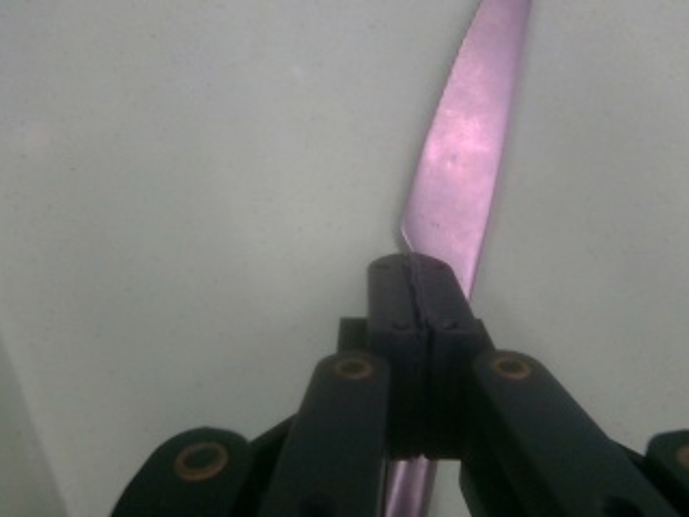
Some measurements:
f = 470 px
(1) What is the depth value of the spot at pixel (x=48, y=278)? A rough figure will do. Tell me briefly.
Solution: Relative to the camera, the spot at pixel (x=48, y=278) sits at a depth of 5 inches.
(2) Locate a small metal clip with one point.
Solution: I can't answer that: there isn't a small metal clip in the photo.
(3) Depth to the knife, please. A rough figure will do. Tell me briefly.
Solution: The knife appears at a camera distance of 5 inches.
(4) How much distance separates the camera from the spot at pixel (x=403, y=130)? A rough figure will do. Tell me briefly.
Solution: Relative to the camera, the spot at pixel (x=403, y=130) sits at a depth of 5 inches.
